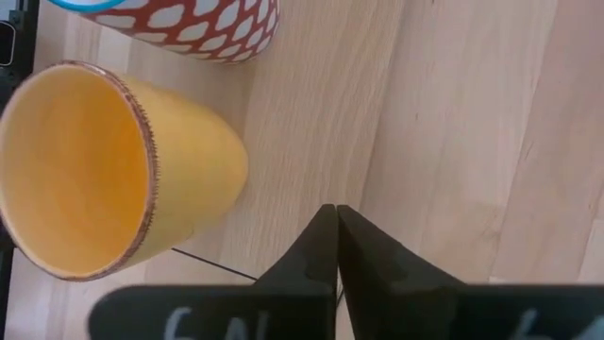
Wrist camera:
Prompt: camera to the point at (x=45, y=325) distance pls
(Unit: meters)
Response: 0.338m.

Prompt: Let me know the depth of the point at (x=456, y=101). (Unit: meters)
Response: 0.210m.

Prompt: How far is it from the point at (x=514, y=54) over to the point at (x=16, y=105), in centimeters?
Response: 27.4cm.

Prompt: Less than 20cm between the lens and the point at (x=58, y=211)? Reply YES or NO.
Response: YES.

